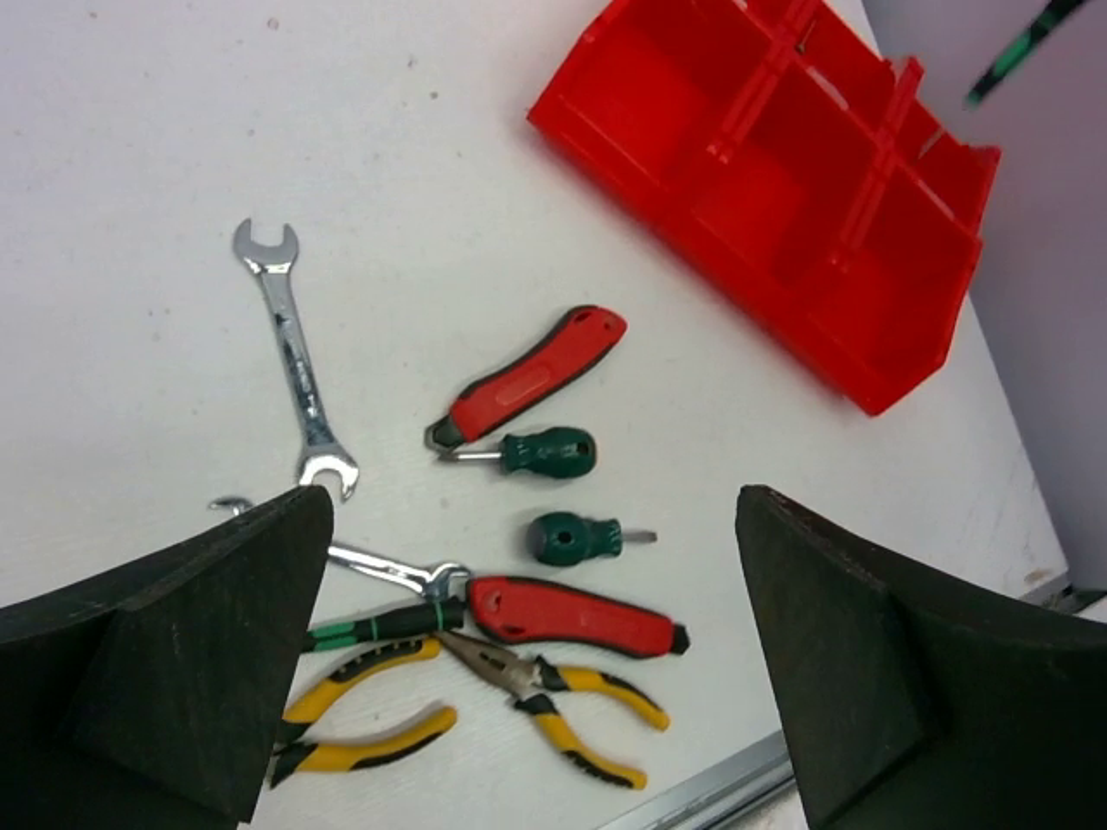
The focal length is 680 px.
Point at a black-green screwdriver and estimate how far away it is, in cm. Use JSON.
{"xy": [563, 450], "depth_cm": 41.0}
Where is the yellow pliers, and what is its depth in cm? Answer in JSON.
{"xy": [298, 756], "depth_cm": 32.7}
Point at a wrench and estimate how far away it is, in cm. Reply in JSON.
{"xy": [267, 260], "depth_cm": 38.8}
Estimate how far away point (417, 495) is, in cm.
39.5
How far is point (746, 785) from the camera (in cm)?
44.2
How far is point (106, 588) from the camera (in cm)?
8.8
